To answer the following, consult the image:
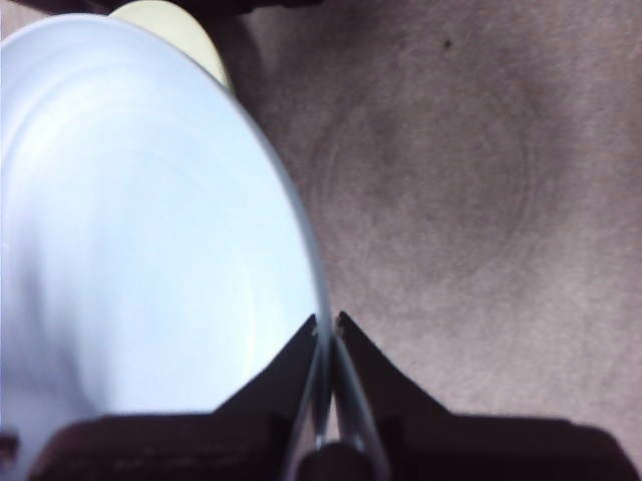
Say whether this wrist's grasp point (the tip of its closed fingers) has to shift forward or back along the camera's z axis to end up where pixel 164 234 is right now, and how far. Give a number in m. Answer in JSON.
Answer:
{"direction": "forward", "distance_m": 0.034}

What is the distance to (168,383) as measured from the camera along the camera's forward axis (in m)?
0.172

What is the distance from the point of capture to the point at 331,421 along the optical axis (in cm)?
19.8

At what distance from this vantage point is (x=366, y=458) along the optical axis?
0.249ft

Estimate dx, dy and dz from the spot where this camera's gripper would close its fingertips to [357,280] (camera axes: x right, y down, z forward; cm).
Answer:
(1.7, -0.2, 13.0)

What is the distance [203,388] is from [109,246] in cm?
6.7

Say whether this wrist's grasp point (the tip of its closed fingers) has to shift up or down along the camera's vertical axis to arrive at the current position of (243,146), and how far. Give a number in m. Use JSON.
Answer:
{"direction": "up", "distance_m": 0.056}

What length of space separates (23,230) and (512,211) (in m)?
0.219

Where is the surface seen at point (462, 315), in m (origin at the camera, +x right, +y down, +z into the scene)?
(0.068, 0.039, 0.230)

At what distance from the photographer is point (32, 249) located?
19.4 centimetres

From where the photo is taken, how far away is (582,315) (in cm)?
20.1

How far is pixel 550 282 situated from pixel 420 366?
8.0cm

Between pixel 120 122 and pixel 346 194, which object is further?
pixel 346 194

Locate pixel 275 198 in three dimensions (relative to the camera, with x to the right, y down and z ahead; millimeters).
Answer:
(-17, -13, 146)

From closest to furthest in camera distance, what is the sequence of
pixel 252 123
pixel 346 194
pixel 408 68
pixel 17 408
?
pixel 252 123, pixel 17 408, pixel 408 68, pixel 346 194

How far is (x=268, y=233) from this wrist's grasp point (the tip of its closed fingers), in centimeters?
3.7

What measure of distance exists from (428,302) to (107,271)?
0.154 metres

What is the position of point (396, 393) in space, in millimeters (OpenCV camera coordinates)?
(13, 30, 87)

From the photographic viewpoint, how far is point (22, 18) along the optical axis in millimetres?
482

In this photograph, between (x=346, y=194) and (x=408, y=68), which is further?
(x=346, y=194)

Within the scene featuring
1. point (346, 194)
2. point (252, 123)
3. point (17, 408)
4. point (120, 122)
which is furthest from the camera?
point (346, 194)

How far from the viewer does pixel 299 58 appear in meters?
0.284

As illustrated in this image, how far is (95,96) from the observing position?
170 millimetres

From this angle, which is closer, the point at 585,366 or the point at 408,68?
the point at 585,366

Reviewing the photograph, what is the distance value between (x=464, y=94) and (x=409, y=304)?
0.368 ft

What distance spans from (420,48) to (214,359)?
7.33 inches

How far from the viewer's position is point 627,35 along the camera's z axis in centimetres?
18.9
